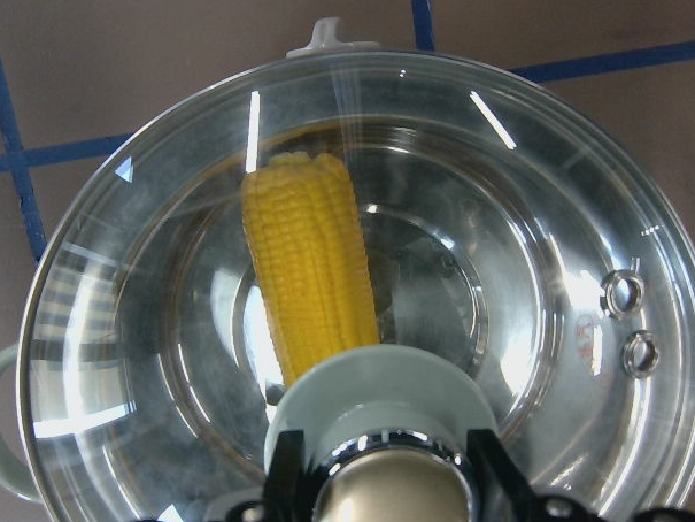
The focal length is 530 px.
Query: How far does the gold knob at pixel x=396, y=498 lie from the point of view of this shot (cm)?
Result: approximately 13.1 cm
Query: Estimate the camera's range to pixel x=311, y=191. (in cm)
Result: approximately 21.5 cm
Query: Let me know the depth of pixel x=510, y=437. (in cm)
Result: approximately 26.7 cm
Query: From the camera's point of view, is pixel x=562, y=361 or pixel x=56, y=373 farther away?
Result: pixel x=562, y=361
